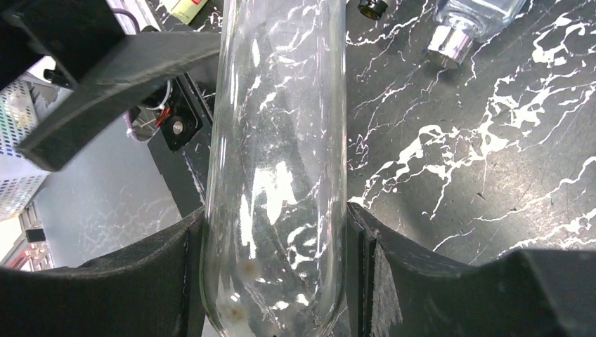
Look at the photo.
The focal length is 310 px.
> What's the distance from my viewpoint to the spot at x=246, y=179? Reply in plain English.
It's about 109 mm away.
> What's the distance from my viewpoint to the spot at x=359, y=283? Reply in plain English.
It's about 99 mm away.
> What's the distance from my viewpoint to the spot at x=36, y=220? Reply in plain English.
It's about 671 mm away.
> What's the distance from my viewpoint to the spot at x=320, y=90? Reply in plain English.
It's about 119 mm away.
